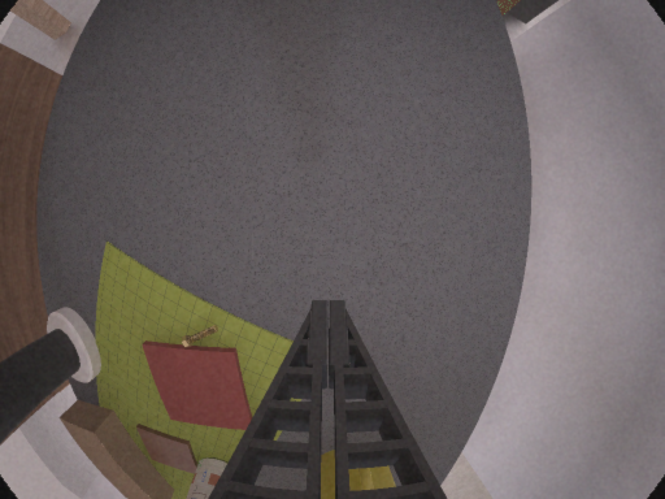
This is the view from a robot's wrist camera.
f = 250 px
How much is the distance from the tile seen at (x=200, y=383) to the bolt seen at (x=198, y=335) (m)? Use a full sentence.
The tile seen at (x=200, y=383) and the bolt seen at (x=198, y=335) are 0.051 m apart.

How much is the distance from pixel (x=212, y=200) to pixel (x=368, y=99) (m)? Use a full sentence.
Pixel (x=212, y=200) and pixel (x=368, y=99) are 0.145 m apart.

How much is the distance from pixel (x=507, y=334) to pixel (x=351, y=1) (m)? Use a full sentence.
Pixel (x=507, y=334) and pixel (x=351, y=1) are 0.381 m apart.

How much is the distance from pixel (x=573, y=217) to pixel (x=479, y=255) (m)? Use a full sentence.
Pixel (x=573, y=217) and pixel (x=479, y=255) are 0.192 m apart.

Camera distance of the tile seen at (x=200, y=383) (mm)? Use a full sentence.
The depth of the tile seen at (x=200, y=383) is 179 mm.

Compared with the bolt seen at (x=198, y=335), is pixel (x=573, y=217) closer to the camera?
no

